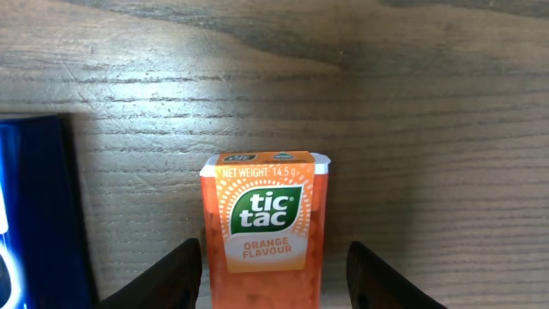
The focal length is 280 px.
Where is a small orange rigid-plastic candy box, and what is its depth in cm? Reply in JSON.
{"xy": [263, 187], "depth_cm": 7.3}
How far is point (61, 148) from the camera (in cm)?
8.7
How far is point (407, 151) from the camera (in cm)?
10.1
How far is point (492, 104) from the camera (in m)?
0.100
